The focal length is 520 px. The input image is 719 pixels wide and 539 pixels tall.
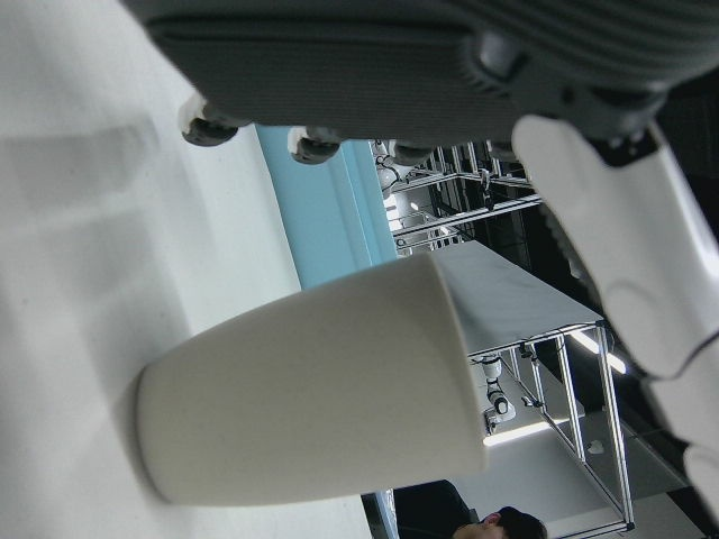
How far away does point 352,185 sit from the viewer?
0.608 metres

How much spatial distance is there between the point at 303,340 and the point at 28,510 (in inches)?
3.02

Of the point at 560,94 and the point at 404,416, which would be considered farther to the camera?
the point at 404,416

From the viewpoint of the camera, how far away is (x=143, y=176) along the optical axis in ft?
0.738

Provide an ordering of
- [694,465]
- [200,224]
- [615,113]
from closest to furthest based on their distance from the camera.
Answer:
[615,113] < [694,465] < [200,224]

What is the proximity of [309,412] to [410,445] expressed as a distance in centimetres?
3.0

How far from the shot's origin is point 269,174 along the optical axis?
58.2cm

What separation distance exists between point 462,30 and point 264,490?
0.452 ft

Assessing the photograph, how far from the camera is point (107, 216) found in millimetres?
184

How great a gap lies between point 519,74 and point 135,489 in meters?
0.157

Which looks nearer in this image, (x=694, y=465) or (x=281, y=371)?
(x=694, y=465)

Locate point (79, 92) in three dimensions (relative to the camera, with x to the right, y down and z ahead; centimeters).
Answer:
(-10.1, -6.2, 18.5)

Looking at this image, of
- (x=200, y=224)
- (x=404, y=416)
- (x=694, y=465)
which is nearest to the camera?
(x=694, y=465)

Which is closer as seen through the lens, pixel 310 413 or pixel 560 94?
pixel 560 94

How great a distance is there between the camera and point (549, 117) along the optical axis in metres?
0.080

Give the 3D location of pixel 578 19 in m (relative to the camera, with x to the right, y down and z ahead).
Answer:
(0.027, -0.031, 0.064)

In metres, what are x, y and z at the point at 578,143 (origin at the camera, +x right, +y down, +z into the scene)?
(0.032, -0.019, 0.077)

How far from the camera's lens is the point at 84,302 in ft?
0.511

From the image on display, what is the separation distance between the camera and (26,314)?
12.9cm

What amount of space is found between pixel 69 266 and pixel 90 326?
19mm

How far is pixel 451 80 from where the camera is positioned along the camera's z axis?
3.33 inches

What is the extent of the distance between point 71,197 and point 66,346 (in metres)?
0.050

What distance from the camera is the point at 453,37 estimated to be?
7.7 centimetres
